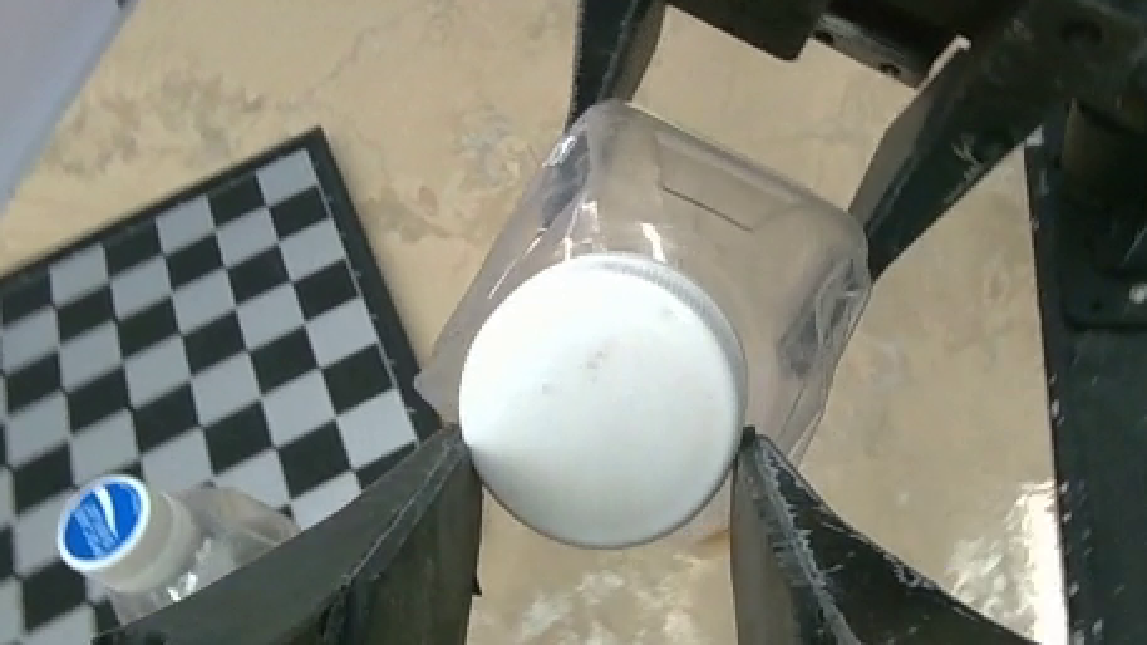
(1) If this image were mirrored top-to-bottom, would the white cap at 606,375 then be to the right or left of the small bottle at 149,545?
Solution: right
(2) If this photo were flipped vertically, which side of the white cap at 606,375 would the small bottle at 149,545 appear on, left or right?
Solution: left
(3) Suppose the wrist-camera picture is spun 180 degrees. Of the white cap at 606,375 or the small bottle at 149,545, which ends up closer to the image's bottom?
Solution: the white cap
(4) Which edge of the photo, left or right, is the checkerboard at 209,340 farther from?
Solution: right
